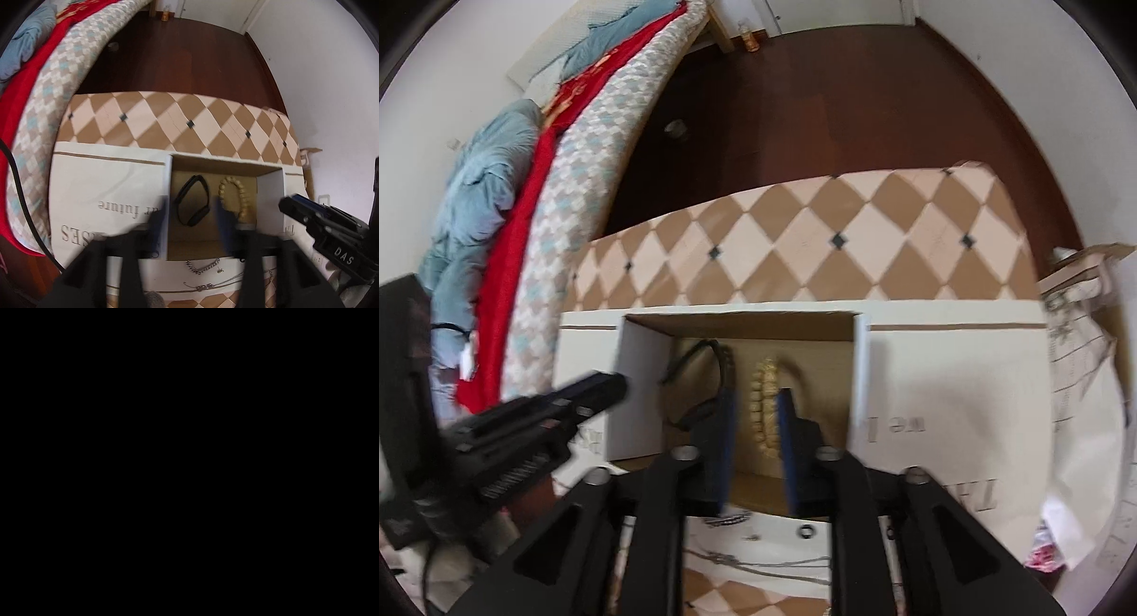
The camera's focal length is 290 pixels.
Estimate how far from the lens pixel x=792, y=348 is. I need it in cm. 23.2 cm
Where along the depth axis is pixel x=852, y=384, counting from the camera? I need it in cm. 20.8 cm
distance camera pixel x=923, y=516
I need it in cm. 4.8 cm
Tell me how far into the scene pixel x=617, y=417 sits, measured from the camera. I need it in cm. 20.4 cm
